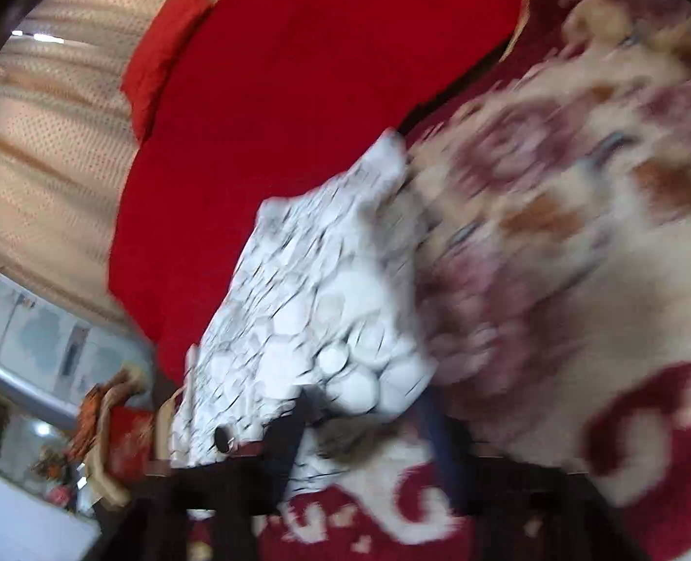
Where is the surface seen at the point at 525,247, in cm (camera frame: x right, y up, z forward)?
(10.2, 2.1, 14.8)

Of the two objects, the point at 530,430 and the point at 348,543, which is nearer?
the point at 530,430

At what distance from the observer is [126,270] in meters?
0.826

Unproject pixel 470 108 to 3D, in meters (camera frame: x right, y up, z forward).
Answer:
(0.136, 0.200, 0.278)

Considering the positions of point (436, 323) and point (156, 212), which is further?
point (156, 212)

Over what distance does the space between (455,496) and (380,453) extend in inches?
4.55

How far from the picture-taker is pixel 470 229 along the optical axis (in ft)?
0.633

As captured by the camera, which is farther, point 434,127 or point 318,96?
point 318,96

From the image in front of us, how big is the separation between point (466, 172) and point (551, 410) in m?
0.191

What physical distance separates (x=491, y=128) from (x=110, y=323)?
1739mm

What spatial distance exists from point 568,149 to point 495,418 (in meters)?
0.182

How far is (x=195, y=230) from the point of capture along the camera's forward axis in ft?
2.047

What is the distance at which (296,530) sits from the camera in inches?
7.04

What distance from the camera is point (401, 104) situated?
1.202ft

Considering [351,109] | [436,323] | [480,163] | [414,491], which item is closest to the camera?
[414,491]

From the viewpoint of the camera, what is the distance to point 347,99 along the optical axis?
1.299 feet

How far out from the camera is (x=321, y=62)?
38.7 centimetres

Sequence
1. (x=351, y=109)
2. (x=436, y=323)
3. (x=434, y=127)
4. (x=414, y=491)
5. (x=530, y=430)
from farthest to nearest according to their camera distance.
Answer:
1. (x=351, y=109)
2. (x=434, y=127)
3. (x=436, y=323)
4. (x=414, y=491)
5. (x=530, y=430)

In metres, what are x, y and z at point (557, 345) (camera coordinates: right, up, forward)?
(0.098, -0.028, 0.111)

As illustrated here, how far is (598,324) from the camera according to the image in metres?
0.099

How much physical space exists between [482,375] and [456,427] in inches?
2.58

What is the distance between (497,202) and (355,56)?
357mm

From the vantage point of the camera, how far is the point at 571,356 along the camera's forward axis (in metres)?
0.103
